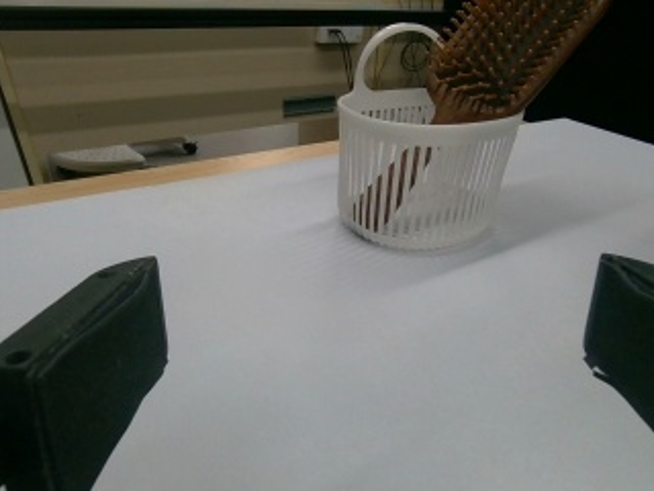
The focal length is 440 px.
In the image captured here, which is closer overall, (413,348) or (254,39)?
(413,348)

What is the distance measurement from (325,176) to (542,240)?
20.1cm

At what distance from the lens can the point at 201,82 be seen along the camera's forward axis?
1354 millimetres

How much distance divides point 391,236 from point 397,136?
7.4 centimetres

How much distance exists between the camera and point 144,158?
6.372 ft

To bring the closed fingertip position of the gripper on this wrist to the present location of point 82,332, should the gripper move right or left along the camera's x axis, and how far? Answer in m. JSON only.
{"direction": "left", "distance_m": 0.046}

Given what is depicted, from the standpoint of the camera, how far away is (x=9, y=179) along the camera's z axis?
1.177 meters

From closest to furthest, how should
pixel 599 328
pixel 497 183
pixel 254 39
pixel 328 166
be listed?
1. pixel 599 328
2. pixel 497 183
3. pixel 328 166
4. pixel 254 39

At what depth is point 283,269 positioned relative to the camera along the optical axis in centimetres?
29.3

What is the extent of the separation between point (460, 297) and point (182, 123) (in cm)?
130.9

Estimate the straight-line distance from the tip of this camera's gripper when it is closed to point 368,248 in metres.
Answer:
0.208

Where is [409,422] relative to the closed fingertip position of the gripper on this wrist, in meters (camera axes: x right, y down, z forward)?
(0.026, 0.071, 0.082)

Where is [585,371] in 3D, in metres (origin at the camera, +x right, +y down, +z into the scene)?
(0.132, 0.064, 0.225)

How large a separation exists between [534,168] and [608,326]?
436mm

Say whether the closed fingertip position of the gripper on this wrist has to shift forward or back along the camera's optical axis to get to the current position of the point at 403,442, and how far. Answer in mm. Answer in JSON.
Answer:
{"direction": "forward", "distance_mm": 73}

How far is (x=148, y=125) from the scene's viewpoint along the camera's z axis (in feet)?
4.403

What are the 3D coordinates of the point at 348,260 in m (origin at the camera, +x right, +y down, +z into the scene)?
(0.015, 0.011, 0.305)

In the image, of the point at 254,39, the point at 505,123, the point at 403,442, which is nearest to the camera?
the point at 403,442

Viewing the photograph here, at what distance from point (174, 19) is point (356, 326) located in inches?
38.08

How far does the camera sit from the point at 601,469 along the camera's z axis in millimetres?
179

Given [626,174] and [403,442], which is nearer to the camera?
[403,442]

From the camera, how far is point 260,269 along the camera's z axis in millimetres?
292

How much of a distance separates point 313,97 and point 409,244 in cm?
136.9

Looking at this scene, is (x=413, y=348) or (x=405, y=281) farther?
(x=405, y=281)

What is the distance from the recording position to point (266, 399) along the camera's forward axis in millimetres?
202

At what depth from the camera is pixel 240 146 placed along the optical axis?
2.074 metres

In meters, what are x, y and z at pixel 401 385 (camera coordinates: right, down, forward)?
(0.036, 0.067, 0.212)
